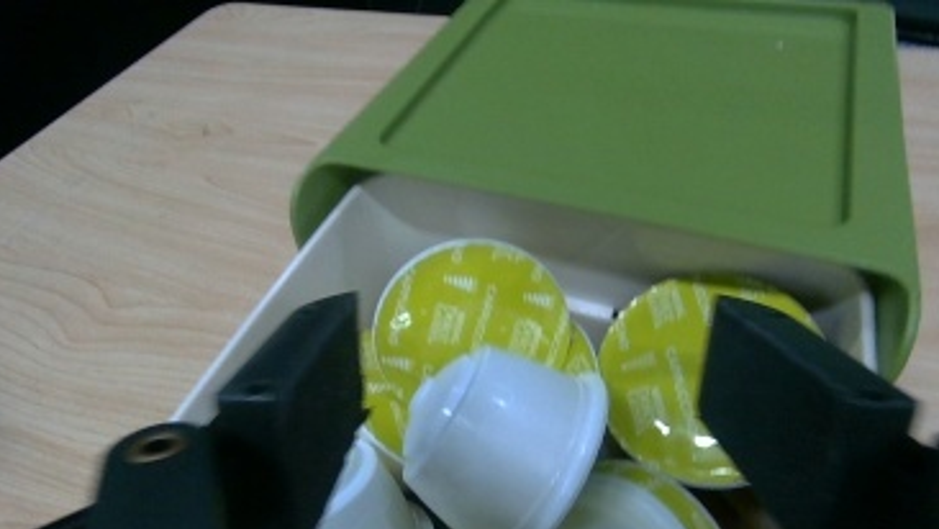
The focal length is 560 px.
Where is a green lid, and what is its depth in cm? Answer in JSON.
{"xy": [693, 116], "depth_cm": 14.9}
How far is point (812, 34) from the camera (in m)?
0.171
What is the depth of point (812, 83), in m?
0.154
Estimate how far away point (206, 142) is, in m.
0.395
